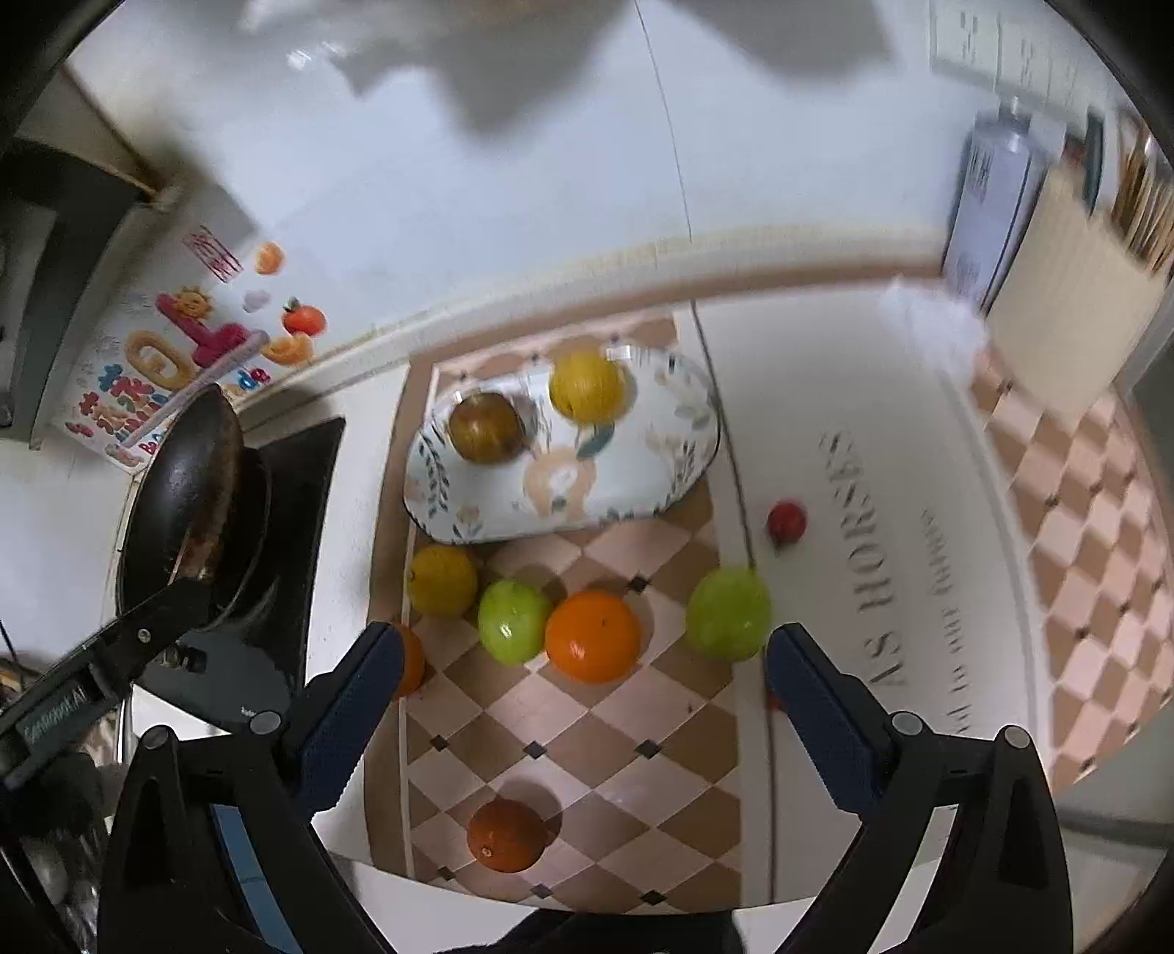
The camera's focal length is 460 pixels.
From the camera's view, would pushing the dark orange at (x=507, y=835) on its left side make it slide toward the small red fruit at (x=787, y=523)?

yes

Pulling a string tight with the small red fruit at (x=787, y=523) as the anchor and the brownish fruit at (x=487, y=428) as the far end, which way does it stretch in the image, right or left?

left

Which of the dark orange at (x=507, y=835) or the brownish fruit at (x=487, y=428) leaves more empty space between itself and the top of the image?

the dark orange

